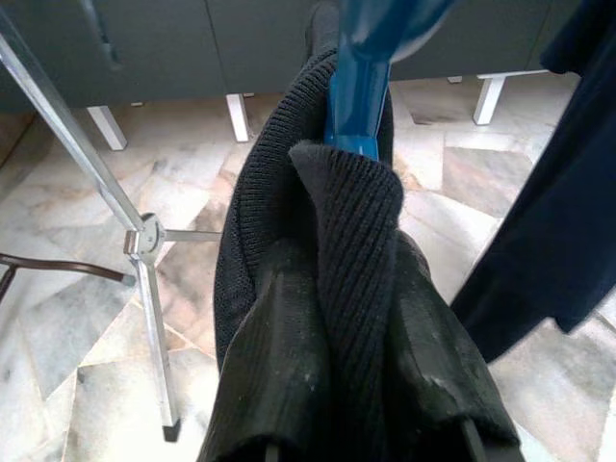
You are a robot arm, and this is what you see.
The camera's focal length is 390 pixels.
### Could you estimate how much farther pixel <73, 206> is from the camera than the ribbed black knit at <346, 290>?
The front-to-back separation from the ribbed black knit at <346, 290> back to pixel <73, 206> is 0.982 m.

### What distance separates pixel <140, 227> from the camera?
The camera depth at pixel <140, 227> is 0.563 m.

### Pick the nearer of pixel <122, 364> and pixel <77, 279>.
The nearer to the camera, of pixel <122, 364> and pixel <77, 279>, is pixel <122, 364>.

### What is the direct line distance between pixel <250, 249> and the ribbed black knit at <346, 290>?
Measured in 3D, the distance from pixel <250, 249> to the ribbed black knit at <346, 290> is 0.046 m.

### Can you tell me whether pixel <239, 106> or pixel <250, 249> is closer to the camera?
Between pixel <239, 106> and pixel <250, 249>, the lens is nearest to pixel <250, 249>.

